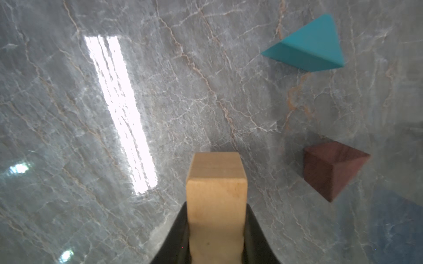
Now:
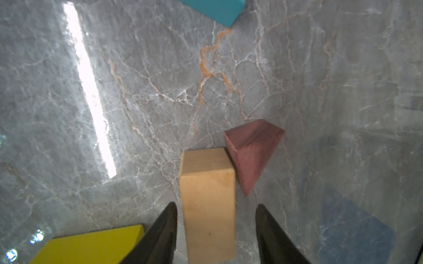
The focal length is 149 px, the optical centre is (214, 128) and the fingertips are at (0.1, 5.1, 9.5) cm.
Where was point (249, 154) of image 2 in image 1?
[342, 169]
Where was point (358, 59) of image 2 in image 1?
[418, 77]
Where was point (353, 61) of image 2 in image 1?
[413, 79]
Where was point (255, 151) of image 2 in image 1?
[346, 167]
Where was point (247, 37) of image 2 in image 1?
[323, 75]
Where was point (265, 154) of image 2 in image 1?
[354, 169]
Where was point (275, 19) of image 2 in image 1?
[345, 59]
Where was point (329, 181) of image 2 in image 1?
[394, 183]
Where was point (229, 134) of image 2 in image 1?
[313, 152]
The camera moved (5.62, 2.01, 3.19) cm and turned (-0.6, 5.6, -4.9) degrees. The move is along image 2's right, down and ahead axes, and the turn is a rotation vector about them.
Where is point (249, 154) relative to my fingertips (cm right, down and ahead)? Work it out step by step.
In image 1: (342, 169)
Lens distortion: small
Without the rotation = (342, 169) rotated by (0.6, -5.6, 4.9) degrees = (315, 174)
Shift in x = 315 - 249 = 66 px
Pixels from centre = 315 - 214 = 101 px
Depth = (focal length · move right - pixels from centre · move ahead) / shift = (149 · 5.62 - 101 · 3.19) / 66 = (837.38 - 322.19) / 66 = 515.19 / 66 = 7.8 cm
Right of the camera = (x - centre x) · depth / focal length = (249 - 214) · 7.8 / 149 = 1.8 cm
Down from the camera = (y - centre y) · depth / focal length = (154 - 128) · 7.8 / 149 = 1.4 cm
Offset = (right, down, depth) - fingertips = (1.8, 1.4, 7.8) - (0.1, 5.1, 9.5) = (1.7, -3.7, -1.7) cm
If I closed now, would that point be between the fingertips? no
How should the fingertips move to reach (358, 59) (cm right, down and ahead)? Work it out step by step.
In image 1: (418, 77)
Lens distortion: small
Without the rotation = (418, 77) rotated by (0.6, -5.6, 4.9) degrees = (385, 96)
Shift in y = 96 - 59 = 37 px
Pixels from centre = 96 - 128 = -32 px
Depth = (focal length · move down - pixels from centre · move ahead) / shift = (149 · 2.01 - (-32) · 3.19) / 37 = (299.49 - (-102.08)) / 37 = 401.57 / 37 = 10.9 cm
Right of the camera ≈ 10.6 cm
Down from the camera ≈ -4.7 cm
Offset = (right, down, depth) - fingertips = (10.6, -4.7, 10.9) - (0.1, 5.1, 9.5) = (10.5, -9.8, 1.4) cm
If I closed now, would that point be between the fingertips? no
